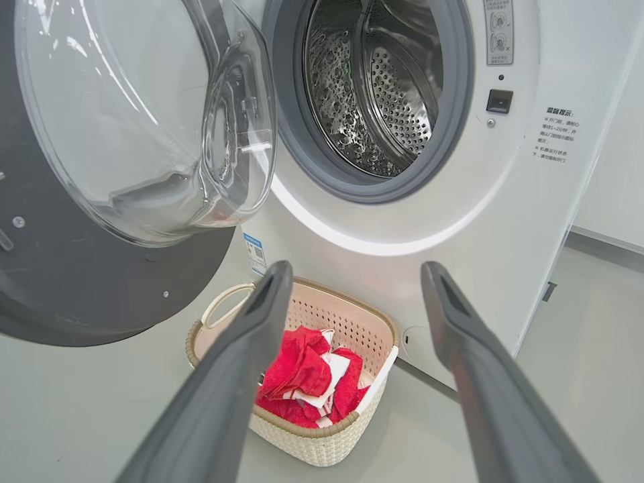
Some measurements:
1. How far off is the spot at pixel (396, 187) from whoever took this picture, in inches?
16.8 in from the camera.
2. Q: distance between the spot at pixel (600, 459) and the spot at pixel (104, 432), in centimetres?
Somewhere around 74.1 cm.
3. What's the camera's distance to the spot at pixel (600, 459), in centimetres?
It's 40.6 cm away.
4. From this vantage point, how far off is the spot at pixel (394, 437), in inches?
Depth: 18.2 in.
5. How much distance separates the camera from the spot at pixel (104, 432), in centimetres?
49.4 cm, roughly.
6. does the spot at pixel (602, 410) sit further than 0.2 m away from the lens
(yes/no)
yes
